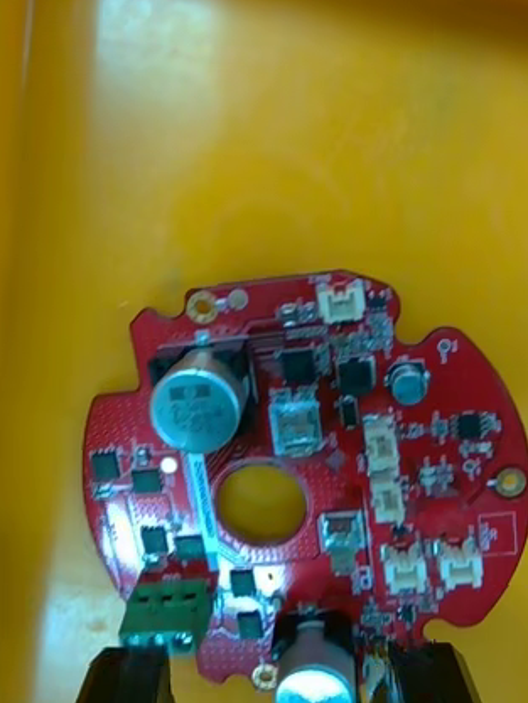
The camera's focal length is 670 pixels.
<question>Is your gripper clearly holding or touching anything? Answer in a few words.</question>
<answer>Can't tell; the fingertips are near the board's edge.</answer>
<question>Tell me how far into the scene the point at 350,435 sits, measured from the camera. [centimeters]</question>
<answer>12.9 cm</answer>
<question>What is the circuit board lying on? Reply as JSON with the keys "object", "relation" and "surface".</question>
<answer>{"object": "circuit board", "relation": "on", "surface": "yellow surface"}</answer>
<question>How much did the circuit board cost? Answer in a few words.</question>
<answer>Can't tell from the photo.</answer>
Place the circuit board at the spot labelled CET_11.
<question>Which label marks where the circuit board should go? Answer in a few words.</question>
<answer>CET_11</answer>
